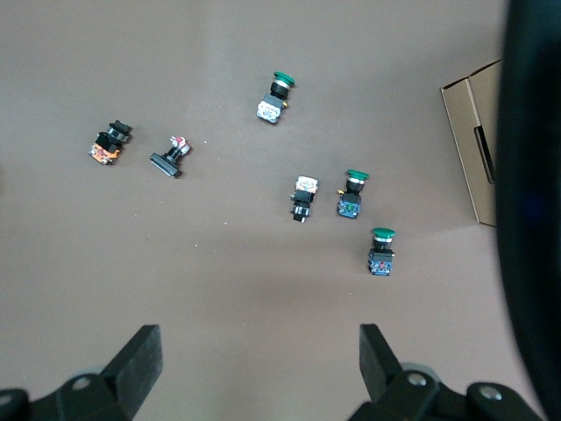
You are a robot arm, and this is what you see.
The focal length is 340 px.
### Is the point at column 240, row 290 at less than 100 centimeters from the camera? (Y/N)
Y

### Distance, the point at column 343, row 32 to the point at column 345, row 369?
59.0 centimeters

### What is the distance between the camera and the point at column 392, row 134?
57.1 centimeters

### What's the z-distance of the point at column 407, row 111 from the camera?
56.6 centimeters

